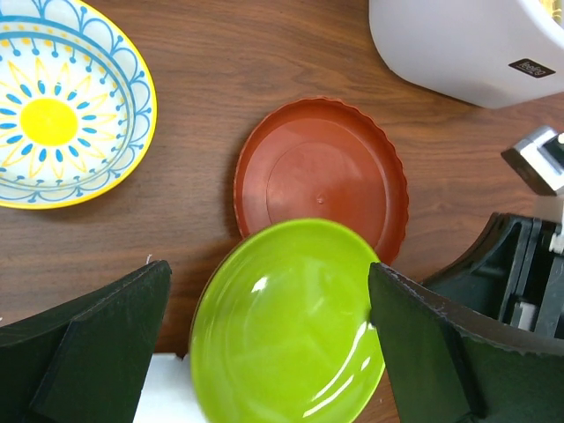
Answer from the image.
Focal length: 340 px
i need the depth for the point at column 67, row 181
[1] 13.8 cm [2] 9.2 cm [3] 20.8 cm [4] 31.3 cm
[3]
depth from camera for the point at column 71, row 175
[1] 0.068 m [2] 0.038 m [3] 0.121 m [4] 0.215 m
[4]
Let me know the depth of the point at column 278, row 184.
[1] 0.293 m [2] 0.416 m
[1]
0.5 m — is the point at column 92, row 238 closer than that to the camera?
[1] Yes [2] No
[1]
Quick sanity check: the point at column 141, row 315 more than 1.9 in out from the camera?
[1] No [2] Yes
[2]
